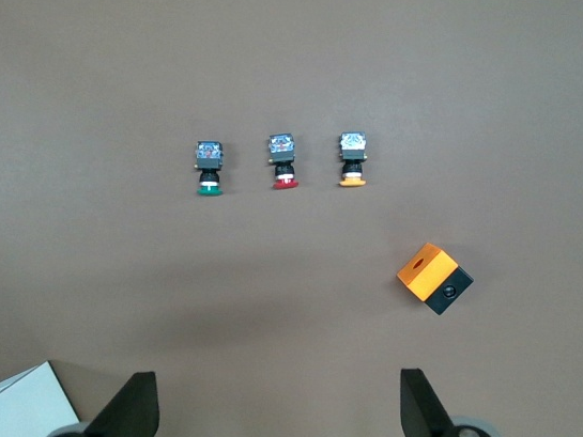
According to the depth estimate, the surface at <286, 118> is 25 inches from the camera.
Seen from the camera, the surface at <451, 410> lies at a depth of 26 inches.
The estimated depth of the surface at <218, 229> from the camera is 26 inches.
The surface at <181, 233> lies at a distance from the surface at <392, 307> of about 14 inches.
